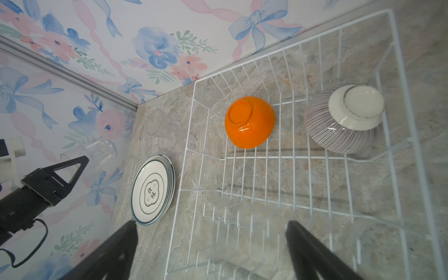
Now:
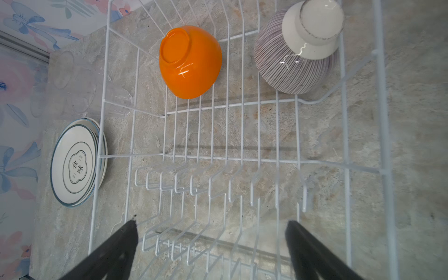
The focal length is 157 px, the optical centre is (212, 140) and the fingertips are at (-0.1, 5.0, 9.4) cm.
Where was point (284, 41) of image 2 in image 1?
[331, 115]
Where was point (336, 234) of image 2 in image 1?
out of view
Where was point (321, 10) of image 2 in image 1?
[363, 95]
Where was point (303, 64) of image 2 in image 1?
[350, 132]
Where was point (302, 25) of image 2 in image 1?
[346, 107]
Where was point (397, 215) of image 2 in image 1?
out of view
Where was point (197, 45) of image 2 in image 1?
[256, 112]
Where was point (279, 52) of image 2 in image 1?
[327, 123]
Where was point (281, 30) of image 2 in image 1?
[328, 108]
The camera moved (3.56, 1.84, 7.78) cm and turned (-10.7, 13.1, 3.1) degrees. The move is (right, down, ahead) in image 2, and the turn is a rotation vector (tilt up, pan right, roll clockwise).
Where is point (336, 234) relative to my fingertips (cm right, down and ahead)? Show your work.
In image 1: out of view, so can't triangulate
Depth by eye ≈ 20.8 cm
Right of the camera ≈ 16.6 cm
Down from the camera ≈ 11.8 cm
From the fingertips = (right, down, depth) − fingertips = (16.6, 11.8, 20.8) − (-0.1, 5.0, 9.4) = (16.7, 6.8, 11.4) cm
Would the fingertips close on that exact spot? no
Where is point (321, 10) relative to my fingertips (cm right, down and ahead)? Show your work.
In image 1: (363, 95)
Lens distortion: small
Corrected for the turn = (363, 95) rotated by (10.7, -13.1, -3.1) degrees = (310, 65)
Disparity in y = 65 − 10 = 55 px
Pixels from centre = 65 − 140 = -75 px
Depth = (focal length × move down − pixels from centre × move ahead) / disparity = (157 × 1.84 − (-75) × 7.78) / 55 = (288.88 − (-583.5)) / 55 = 872.38 / 55 = 15.9 cm
Right of the camera ≈ 11.2 cm
Down from the camera ≈ -12.4 cm
From the fingertips = (right, down, depth) − fingertips = (11.2, -12.4, 15.9) − (-0.1, 5.0, 9.4) = (11.3, -17.4, 6.5) cm
Would the fingertips close on that exact spot? no
